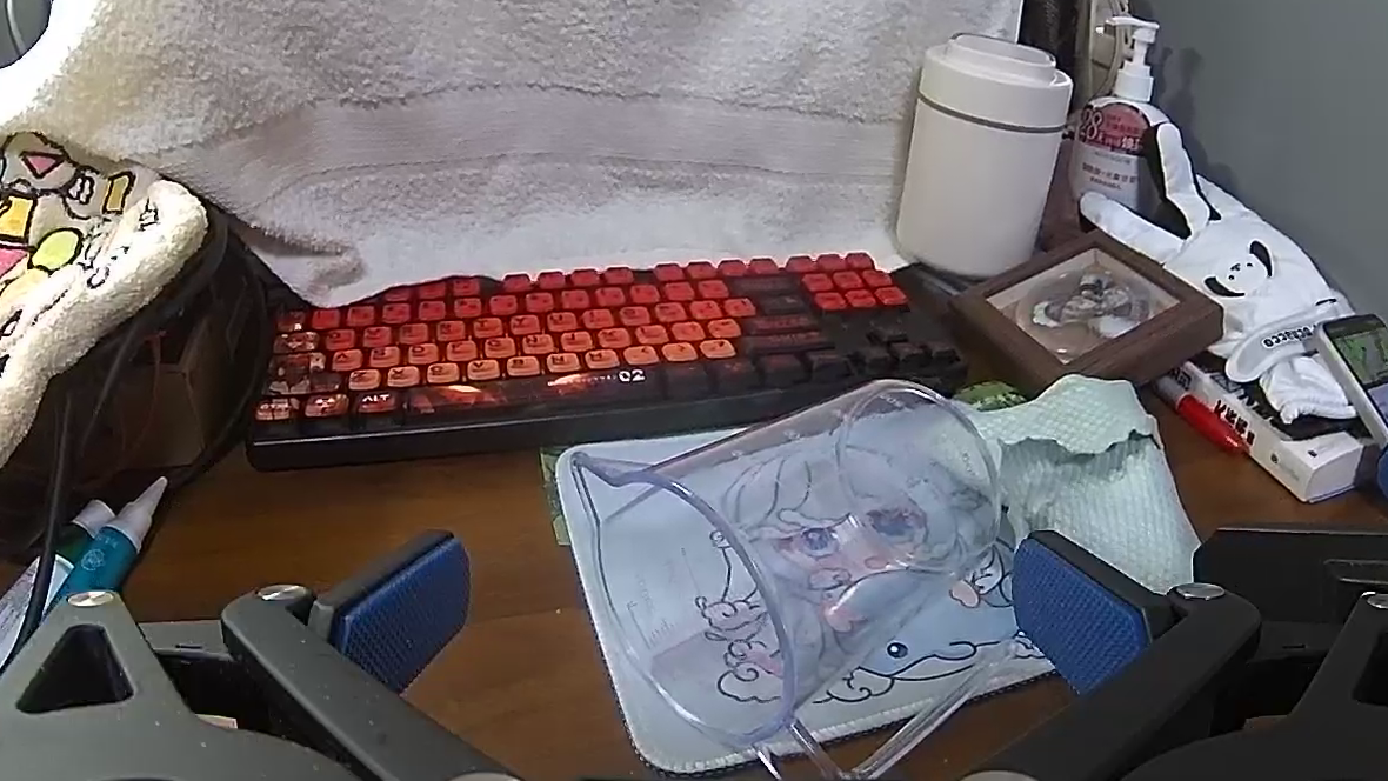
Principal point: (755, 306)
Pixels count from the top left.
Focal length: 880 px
Operator: What are the coordinates, in inches, of the white canister in a camera-centered frame with axes x right, y down, z forward?
Robot: (5.2, -4.9, 18.1)
